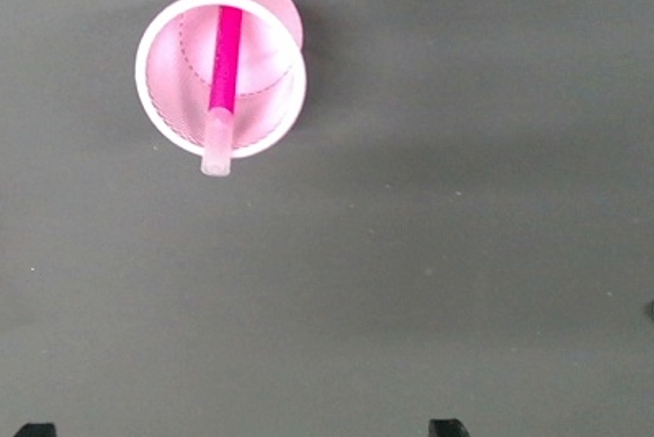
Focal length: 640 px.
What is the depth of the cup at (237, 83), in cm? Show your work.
Physical size: about 8.9 cm
Edges: (179, 0), (277, 141)
Size in pixels = sqrt((277 - 179)^2 + (141 - 0)^2) = 172 px
Distance from the camera = focal length * physical size / size in pixels = 640 * 8.9 / 172 = 33.1 cm
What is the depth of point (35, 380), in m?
0.584
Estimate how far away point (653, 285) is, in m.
0.505
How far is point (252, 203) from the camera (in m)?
0.483
